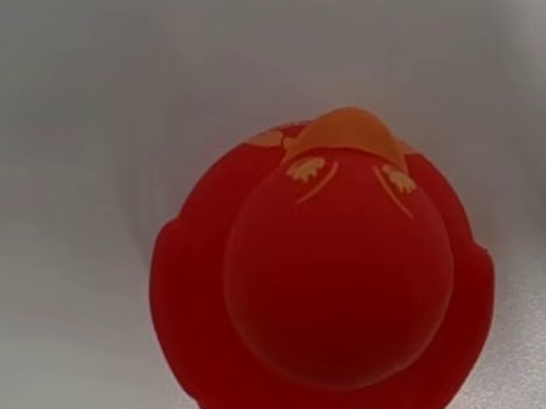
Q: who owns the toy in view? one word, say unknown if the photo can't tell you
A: Unknown
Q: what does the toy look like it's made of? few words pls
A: Smooth rubber or soft plastic
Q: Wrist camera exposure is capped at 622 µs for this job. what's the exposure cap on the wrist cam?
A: The wrist camera exposure is capped at 622 µs.
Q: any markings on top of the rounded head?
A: Yes, there are two thin curved lines, each with a small light orange splotch beside it.
Q: From where this photo was taken, how far away is pixel (479, 45)? Give it in millimetres.
A: 134 mm
